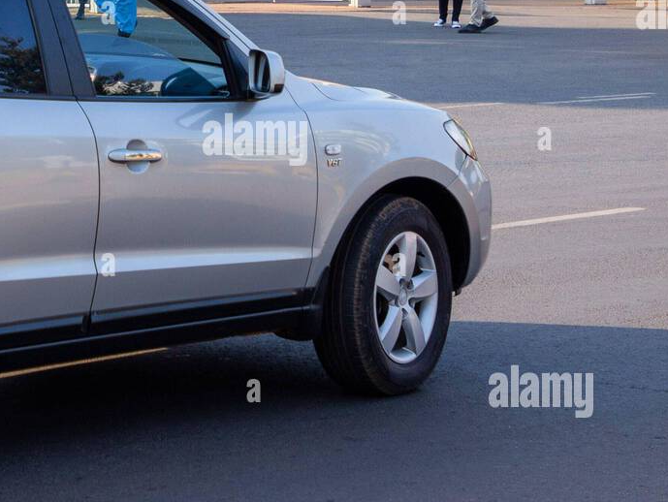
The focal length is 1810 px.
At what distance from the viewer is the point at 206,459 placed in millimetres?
6169

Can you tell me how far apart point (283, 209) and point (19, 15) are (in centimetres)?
121

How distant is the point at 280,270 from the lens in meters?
6.59

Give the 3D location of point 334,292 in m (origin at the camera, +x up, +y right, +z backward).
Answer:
(-0.15, 0.00, -6.84)

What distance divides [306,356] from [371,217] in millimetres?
1113

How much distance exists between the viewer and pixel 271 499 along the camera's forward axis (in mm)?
5721

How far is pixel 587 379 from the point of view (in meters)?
7.40

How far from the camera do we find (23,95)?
585 centimetres

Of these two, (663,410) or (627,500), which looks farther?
(663,410)

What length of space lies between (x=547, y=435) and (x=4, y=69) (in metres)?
2.35

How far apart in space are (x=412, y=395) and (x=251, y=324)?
86 cm

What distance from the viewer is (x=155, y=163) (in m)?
6.10

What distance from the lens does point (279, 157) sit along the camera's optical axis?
6517 millimetres

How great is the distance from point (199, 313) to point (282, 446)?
0.55 metres

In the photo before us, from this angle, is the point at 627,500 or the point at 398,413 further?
the point at 398,413

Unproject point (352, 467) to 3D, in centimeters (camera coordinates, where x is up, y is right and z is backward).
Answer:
(-73, 6, -611)

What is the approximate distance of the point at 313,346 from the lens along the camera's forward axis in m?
7.94

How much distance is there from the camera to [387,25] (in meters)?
28.1

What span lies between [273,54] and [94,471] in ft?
5.43

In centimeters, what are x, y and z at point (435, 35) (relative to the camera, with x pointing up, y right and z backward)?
(314, 148, -2632)

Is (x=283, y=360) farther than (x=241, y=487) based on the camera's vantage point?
Yes
